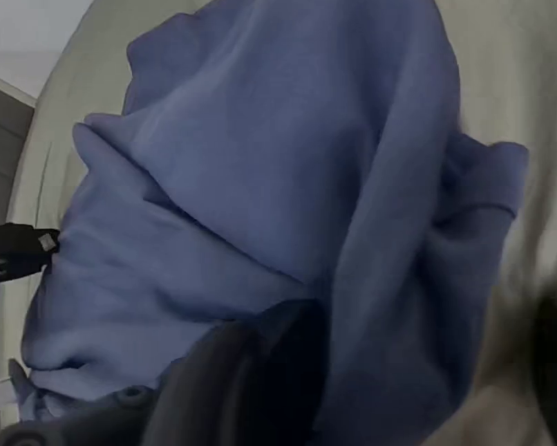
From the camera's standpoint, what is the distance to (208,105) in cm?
16.2

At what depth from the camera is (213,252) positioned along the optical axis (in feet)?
0.525

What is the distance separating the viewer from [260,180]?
0.492 feet

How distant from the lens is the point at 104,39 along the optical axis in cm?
57.0

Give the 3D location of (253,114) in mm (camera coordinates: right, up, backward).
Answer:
(-11, 42, -153)

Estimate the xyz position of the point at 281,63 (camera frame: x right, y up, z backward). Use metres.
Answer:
(-0.001, 0.062, -0.148)

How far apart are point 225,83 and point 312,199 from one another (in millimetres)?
62

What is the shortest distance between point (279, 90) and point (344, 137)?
3.3 cm

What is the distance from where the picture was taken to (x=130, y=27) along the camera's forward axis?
1.482 ft

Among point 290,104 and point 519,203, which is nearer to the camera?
point 519,203

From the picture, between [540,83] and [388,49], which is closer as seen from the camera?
[540,83]

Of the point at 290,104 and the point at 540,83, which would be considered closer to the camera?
the point at 540,83

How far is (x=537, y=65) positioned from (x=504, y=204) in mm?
47

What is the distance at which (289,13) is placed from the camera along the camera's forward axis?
0.145 m

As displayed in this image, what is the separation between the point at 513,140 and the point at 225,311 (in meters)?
0.120

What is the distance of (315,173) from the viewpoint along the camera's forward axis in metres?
0.142

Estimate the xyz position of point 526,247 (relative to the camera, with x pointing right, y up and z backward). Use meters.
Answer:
(0.066, -0.009, -0.091)

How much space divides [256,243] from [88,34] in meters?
0.830

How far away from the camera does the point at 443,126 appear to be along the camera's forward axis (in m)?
0.117

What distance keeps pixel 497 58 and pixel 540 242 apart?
0.064 m

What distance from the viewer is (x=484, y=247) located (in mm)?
102
